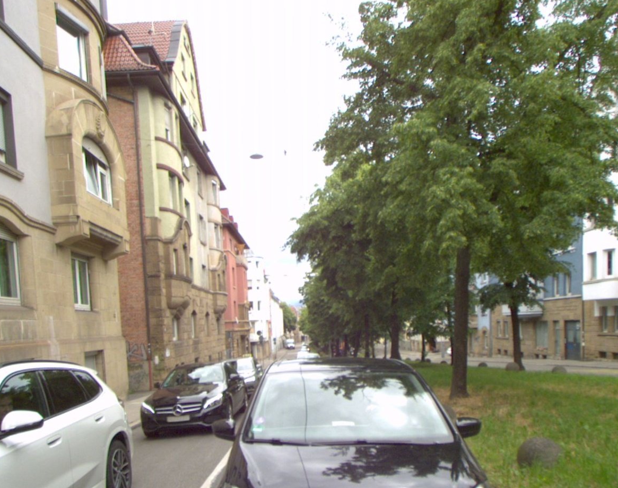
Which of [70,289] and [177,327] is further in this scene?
[177,327]

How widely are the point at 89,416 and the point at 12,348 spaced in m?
7.39

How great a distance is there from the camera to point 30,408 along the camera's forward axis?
372 centimetres

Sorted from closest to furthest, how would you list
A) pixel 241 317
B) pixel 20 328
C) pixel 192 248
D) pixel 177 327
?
pixel 20 328 → pixel 177 327 → pixel 192 248 → pixel 241 317

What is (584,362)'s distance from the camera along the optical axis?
103 feet

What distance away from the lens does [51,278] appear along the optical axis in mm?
12646

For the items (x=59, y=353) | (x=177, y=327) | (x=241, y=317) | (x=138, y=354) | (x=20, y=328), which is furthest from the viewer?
(x=241, y=317)

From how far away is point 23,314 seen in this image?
36.9 ft

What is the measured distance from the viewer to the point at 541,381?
14213 millimetres

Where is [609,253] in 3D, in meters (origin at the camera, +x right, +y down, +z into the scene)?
(17.14, 0.76, 29.00)

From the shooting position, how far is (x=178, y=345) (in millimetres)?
23856

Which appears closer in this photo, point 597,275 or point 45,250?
point 45,250

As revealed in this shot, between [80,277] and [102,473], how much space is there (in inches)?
481

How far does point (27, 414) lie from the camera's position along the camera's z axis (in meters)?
3.61

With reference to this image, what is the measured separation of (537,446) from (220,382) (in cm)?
692

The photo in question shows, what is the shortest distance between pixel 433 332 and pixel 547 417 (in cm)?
2093

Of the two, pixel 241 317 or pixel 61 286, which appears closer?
pixel 61 286

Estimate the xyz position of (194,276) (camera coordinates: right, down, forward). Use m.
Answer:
(-7.15, 2.07, 29.75)

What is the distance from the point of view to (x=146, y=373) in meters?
21.5

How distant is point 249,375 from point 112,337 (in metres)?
4.92

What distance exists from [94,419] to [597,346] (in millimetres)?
33160

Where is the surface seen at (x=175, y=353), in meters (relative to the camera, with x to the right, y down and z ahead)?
(-6.74, 5.40, 23.24)

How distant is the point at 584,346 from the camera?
104ft
